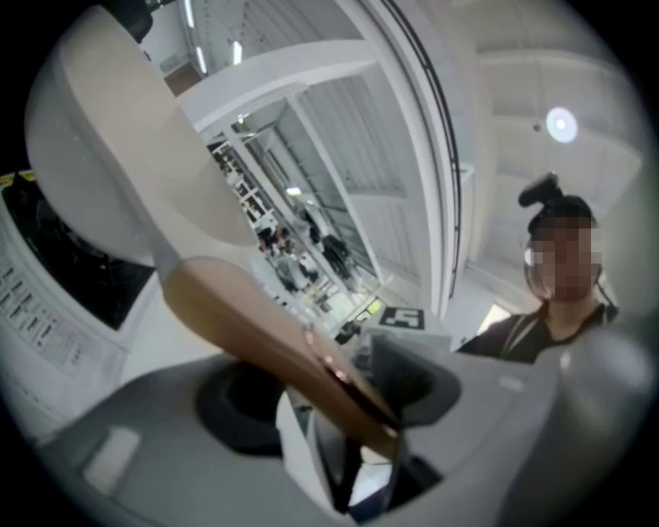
**Compare the depth of the surface at (467, 194) and the surface at (259, 161); which is closer to the camera?
1) the surface at (259, 161)
2) the surface at (467, 194)**
2) the surface at (467, 194)

**Length of the straight line joining the surface at (448, 307) and the surface at (365, 126)?
1) 221 cm
2) 483 cm**
2) 483 cm

**How far does the surface at (359, 171) lie from the point of view of this shot?
1) 225 cm
2) 410 cm
3) 123 cm
4) 749 cm**
1) 225 cm

**What distance is there between the surface at (393, 135) and the surface at (467, 194)?
1) 282 cm
2) 725 cm
3) 452 cm**
1) 282 cm

